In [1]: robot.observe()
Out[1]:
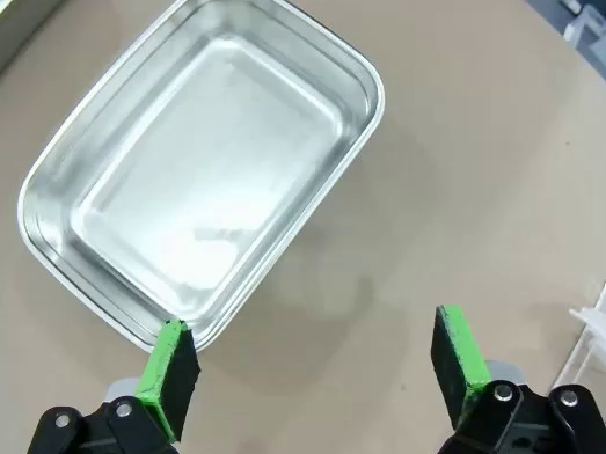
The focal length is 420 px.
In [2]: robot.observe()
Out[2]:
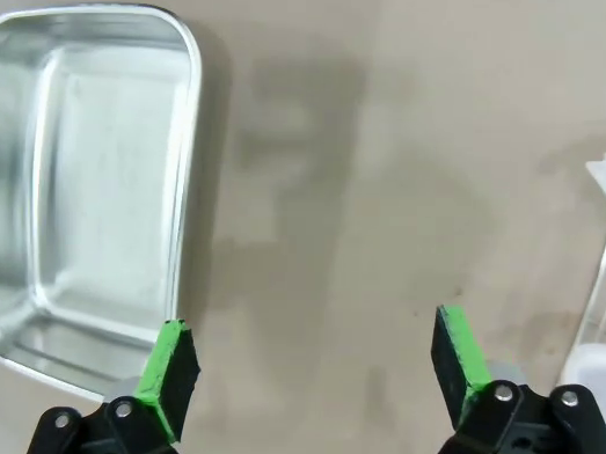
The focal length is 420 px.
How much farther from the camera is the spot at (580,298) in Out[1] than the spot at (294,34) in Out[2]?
0.082 meters
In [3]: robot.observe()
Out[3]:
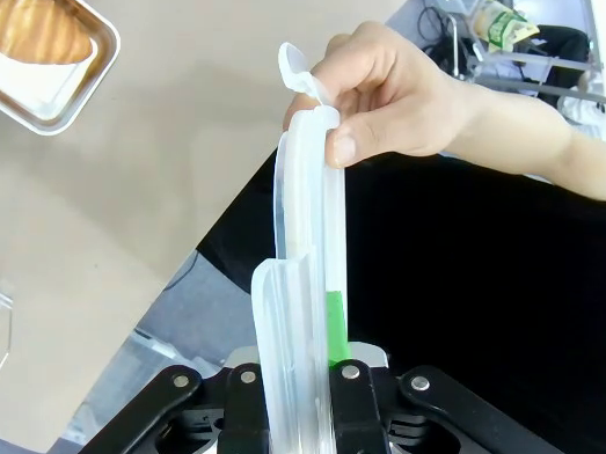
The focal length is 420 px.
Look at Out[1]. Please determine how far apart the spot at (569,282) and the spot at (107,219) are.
0.329 meters
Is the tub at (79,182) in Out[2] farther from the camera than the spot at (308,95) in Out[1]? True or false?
false
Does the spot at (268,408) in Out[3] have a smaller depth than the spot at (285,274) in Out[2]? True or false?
true
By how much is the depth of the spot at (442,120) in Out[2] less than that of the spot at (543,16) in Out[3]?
2.134 meters
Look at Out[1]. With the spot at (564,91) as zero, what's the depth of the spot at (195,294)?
-0.051 meters
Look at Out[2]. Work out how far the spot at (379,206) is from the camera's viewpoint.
0.213 meters
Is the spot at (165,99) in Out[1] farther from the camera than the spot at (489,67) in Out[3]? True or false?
false
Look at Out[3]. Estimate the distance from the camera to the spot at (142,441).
0.083 meters
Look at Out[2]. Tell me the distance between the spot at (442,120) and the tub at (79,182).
0.201 meters
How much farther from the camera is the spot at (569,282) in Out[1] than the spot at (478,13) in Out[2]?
0.089 meters
